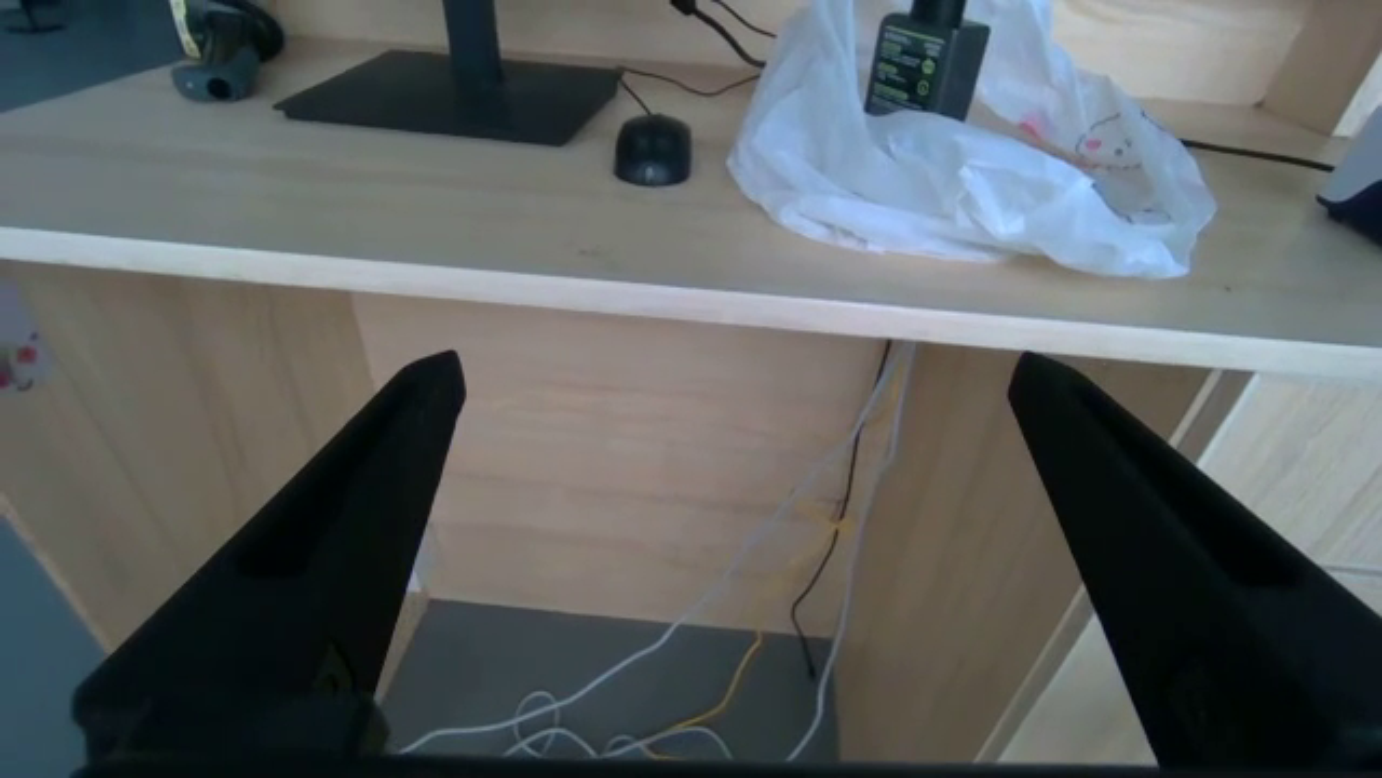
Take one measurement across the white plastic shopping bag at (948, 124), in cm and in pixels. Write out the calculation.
Physical size ≈ 28.8 cm
Edges: (753, 104), (1183, 148)
Apparent size = √((1183 − 753)² + (148 − 104)²) = 432 px
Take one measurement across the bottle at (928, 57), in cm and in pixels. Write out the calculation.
Physical size ≈ 6.5 cm
Edges: (876, 54), (982, 61)
Apparent size = √((982 − 876)² + (61 − 54)²) = 106 px
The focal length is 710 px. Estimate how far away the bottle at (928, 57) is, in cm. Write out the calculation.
Depth = focal length × physical size / apparent size = 710 × 6.5 / 106 = 43.5 cm
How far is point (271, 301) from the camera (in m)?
0.754
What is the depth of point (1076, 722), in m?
0.550
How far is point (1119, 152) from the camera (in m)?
0.463
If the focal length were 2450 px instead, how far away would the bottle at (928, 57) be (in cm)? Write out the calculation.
Depth = focal length × physical size / apparent size = 2450 × 6.5 / 106 = 150.2 cm
